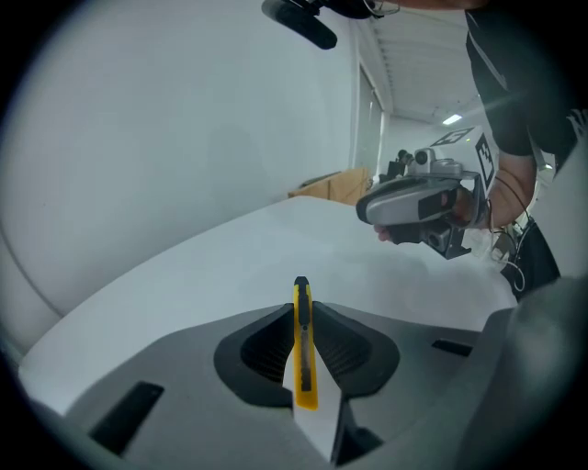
In this picture, how far from the camera is the spot at pixel (244, 120)?
A) 659 millimeters
B) 357 millimeters
C) 1219 millimeters

B)

In this picture, how far from the camera is the wooden panel at (331, 186)?
A) 1427 millimeters
B) 868 millimeters

B)

In this picture, how far from the camera is the spot at pixel (202, 187)?
A) 637 millimeters
B) 339 millimeters
C) 96 millimeters
D) 181 millimeters

B)

In this picture, how far from the camera is the spot at pixel (187, 218)?
A) 78 millimeters
B) 126 millimeters
C) 332 millimeters
D) 205 millimeters

C)

In this picture, how far from the camera is the spot at pixel (333, 150)?
A) 1643 millimeters
B) 465 millimeters
C) 3088 millimeters
D) 874 millimeters

D)

